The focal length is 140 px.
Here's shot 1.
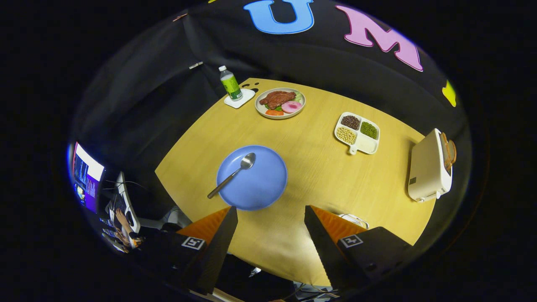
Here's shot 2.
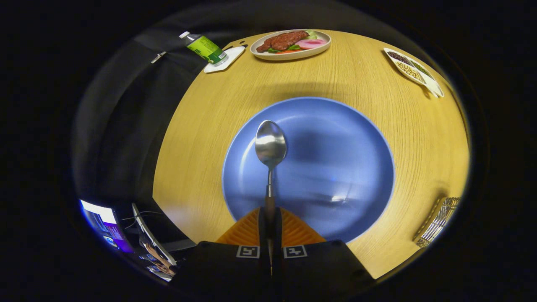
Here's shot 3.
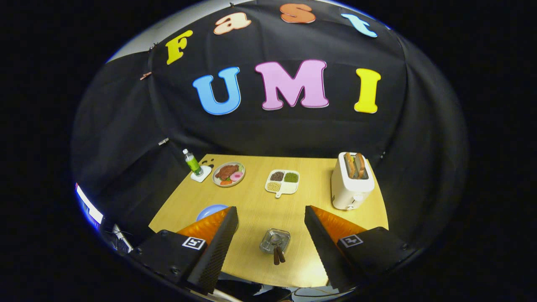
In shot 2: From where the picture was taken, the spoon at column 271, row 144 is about 17 cm away.
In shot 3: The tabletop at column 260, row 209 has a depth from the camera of 55 cm.
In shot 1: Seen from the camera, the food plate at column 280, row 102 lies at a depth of 50 cm.
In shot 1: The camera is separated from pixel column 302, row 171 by 36 cm.
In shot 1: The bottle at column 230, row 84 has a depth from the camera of 50 cm.
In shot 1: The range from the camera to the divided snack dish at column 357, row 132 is 38 cm.
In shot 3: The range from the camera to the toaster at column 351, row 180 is 39 cm.
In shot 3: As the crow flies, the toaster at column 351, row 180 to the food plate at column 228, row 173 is 63 cm.
